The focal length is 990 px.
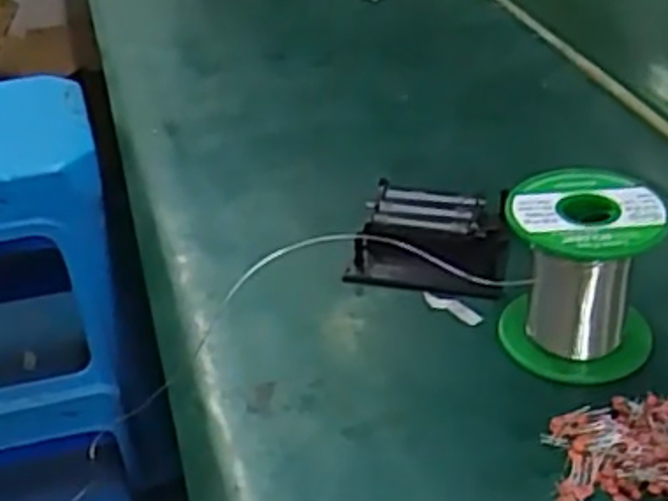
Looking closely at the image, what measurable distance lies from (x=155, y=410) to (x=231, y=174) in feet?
2.500

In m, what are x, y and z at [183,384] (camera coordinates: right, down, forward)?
(-0.070, 0.062, 0.458)

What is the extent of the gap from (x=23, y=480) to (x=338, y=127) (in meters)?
0.857

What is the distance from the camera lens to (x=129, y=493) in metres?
1.321

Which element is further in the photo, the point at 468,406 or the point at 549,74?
the point at 549,74

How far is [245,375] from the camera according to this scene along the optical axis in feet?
1.486

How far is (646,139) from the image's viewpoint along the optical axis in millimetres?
636

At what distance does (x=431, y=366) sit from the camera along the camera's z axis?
0.467m

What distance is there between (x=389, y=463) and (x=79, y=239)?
0.864m

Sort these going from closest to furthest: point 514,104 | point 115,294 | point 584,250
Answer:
point 584,250, point 514,104, point 115,294

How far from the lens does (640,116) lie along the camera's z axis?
25.93 inches

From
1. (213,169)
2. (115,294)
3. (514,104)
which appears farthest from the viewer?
(115,294)

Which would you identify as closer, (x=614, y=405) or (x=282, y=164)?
(x=614, y=405)

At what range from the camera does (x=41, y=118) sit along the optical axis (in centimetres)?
129.7

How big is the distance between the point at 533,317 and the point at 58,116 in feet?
3.230

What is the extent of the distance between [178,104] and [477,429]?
35.9 cm

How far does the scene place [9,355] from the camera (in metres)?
1.687

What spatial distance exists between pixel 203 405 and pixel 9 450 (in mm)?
948

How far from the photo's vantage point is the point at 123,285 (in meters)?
1.264

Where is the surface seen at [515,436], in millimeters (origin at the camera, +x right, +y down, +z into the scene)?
(77, 78, 418)

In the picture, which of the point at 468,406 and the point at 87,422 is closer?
the point at 468,406

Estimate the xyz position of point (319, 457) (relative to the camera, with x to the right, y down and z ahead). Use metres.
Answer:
(-0.006, 0.088, 0.418)

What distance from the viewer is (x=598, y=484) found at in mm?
391
